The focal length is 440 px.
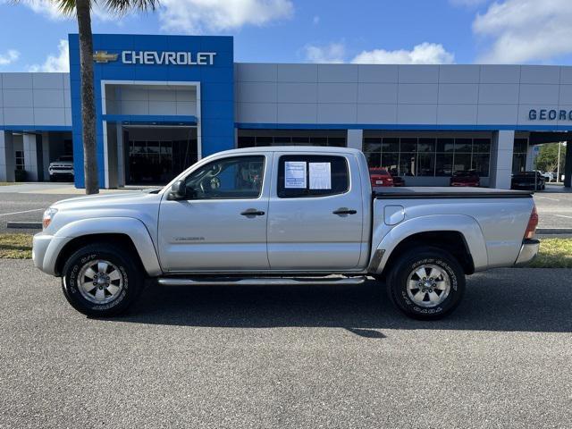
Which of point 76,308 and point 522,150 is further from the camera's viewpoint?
point 522,150

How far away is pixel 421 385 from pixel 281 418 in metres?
1.21

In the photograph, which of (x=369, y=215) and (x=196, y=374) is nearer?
(x=196, y=374)

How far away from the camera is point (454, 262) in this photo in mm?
4879

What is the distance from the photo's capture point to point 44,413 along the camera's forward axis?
10.1ft

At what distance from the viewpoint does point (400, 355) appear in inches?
159

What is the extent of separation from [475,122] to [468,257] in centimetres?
2509

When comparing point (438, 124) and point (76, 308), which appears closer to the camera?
point (76, 308)

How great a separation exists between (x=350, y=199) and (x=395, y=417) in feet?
7.96

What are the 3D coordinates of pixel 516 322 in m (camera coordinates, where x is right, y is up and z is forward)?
(2.60, -1.22, 4.95)

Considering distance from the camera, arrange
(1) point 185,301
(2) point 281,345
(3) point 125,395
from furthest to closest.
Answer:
1. (1) point 185,301
2. (2) point 281,345
3. (3) point 125,395

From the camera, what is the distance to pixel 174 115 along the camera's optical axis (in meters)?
26.9

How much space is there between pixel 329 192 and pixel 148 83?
78.4ft

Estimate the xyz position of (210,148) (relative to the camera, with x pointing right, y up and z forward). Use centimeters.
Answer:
(-460, 400, 2669)

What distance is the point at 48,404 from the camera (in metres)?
3.18

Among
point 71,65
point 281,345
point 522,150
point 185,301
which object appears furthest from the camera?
point 522,150

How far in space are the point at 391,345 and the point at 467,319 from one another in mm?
1300

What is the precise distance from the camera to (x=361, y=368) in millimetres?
3789

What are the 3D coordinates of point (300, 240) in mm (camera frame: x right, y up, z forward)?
(165, -295, 4902)

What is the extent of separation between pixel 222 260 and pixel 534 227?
3.57 metres

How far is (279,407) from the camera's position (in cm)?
317

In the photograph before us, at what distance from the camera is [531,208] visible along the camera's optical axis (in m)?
4.95

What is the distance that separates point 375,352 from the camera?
411 cm
